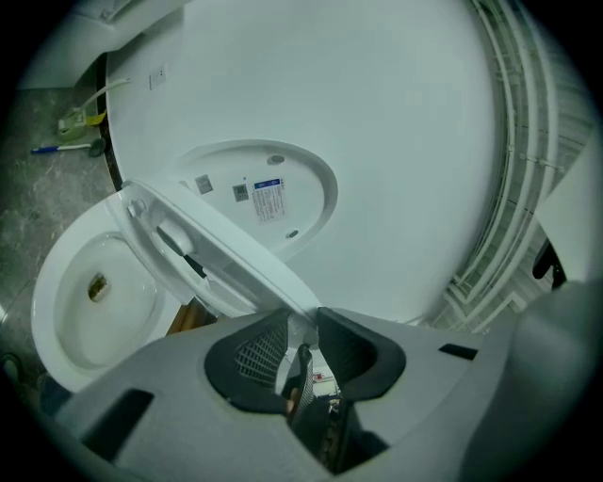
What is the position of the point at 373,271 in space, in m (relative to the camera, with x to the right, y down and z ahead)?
(0.427, 0.195, 0.770)

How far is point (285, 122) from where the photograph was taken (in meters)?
0.35

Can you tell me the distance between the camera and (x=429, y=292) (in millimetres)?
1125

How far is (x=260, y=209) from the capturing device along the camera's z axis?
1.457 feet

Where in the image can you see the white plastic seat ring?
(166, 267)

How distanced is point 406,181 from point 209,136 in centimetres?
75.2

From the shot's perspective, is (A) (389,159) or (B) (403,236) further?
(B) (403,236)

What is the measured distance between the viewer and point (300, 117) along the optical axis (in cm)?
35.1

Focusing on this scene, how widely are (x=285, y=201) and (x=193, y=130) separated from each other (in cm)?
37.6

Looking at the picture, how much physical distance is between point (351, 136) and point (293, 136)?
0.637 ft

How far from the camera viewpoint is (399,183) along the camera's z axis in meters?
0.51

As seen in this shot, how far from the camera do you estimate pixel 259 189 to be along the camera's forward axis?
16.24 inches

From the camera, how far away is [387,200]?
0.54 meters

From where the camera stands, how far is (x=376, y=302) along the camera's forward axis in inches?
38.54

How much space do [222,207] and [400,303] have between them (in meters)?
1.53

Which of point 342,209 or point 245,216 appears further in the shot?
point 342,209

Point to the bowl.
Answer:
(89, 302)

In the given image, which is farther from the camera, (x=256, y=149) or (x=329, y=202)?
(x=329, y=202)

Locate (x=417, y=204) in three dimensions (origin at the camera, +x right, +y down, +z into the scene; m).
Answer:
(0.579, -0.169, 0.577)
